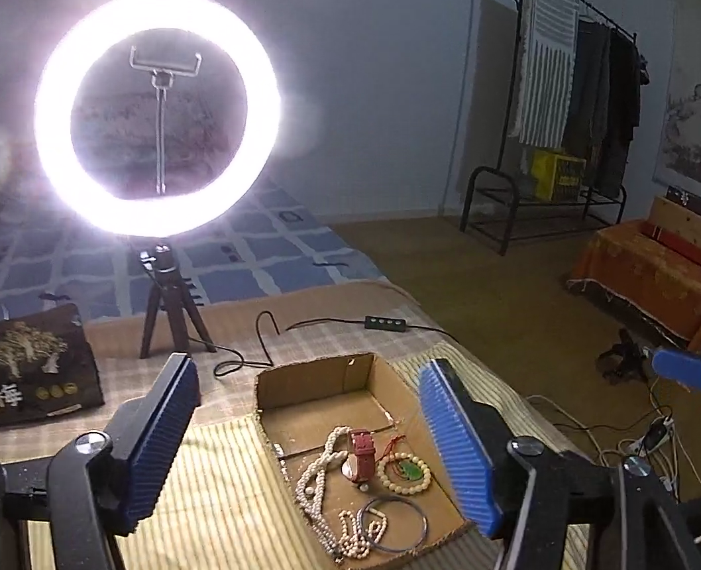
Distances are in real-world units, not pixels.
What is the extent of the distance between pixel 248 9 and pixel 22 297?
1423mm

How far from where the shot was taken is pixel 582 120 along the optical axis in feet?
6.423

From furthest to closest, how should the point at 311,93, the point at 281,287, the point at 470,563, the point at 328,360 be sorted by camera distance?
the point at 311,93 > the point at 281,287 > the point at 328,360 > the point at 470,563

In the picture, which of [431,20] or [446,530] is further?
[431,20]

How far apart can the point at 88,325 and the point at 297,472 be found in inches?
16.65

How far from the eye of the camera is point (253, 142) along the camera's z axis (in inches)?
16.41

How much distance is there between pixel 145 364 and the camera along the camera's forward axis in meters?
0.526

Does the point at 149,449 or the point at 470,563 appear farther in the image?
the point at 470,563

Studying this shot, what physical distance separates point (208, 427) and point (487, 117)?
7.715 feet

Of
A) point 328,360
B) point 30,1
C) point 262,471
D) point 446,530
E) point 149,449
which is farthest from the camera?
point 30,1

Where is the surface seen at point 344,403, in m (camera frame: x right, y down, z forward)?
(-0.006, 0.153, 0.514)

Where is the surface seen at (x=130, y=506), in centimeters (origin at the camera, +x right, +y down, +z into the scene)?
(-4.4, 4.7, 6.7)

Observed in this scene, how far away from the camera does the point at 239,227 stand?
1.065 meters

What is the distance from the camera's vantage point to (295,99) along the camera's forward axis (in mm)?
1682

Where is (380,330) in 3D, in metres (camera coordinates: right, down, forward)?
(0.051, 0.076, 0.684)

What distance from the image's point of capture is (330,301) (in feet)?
2.468

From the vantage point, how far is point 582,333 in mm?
1382

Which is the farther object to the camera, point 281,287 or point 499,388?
point 281,287

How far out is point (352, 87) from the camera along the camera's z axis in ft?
5.822

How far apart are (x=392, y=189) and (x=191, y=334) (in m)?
1.738

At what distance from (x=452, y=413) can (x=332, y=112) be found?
1.892 m

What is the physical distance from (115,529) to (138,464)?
17 mm

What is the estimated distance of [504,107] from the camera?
7.361 ft
